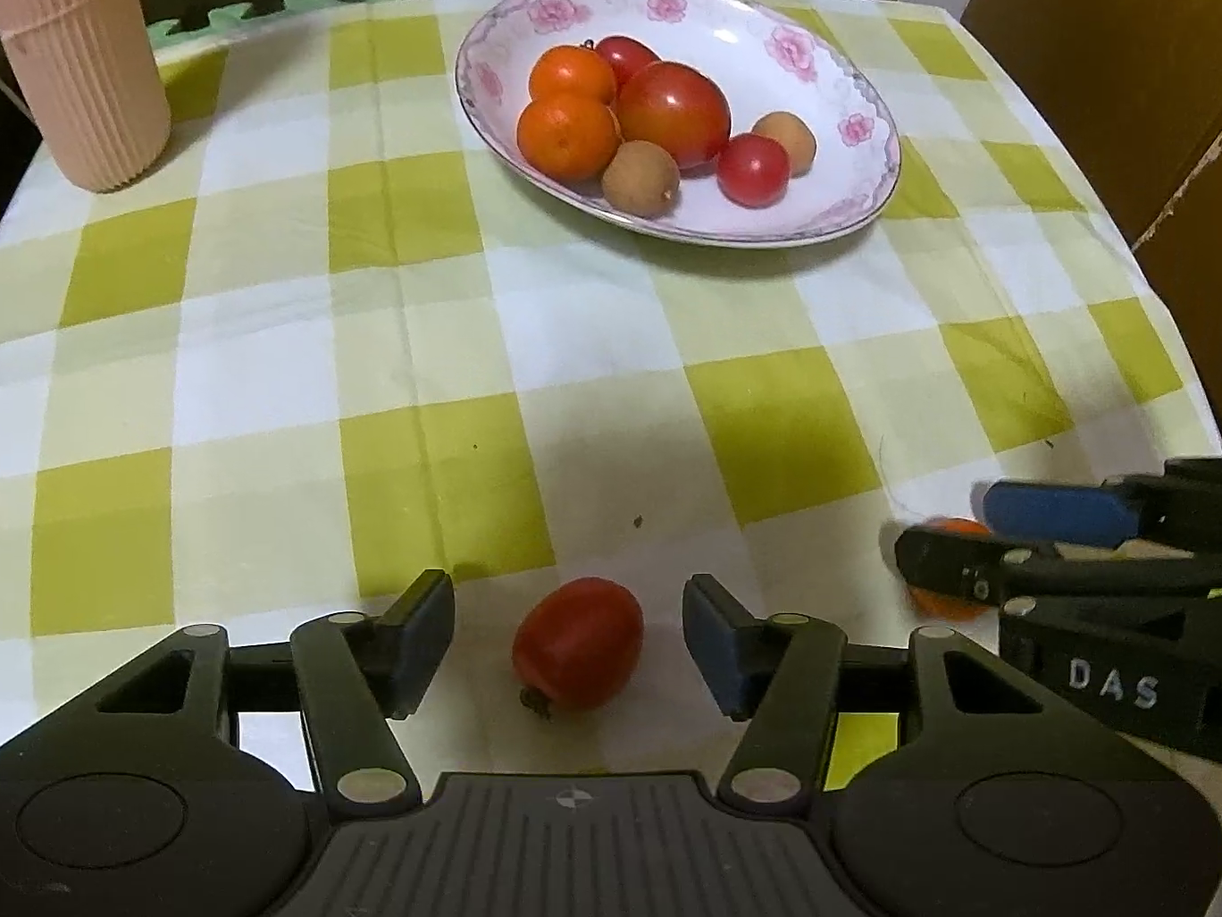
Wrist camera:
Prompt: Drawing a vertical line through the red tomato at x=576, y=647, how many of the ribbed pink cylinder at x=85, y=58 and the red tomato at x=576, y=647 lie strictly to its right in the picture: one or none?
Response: none

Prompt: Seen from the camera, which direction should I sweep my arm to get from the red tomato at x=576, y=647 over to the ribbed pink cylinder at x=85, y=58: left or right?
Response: left

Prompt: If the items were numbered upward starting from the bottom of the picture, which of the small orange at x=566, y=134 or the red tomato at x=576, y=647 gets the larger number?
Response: the small orange

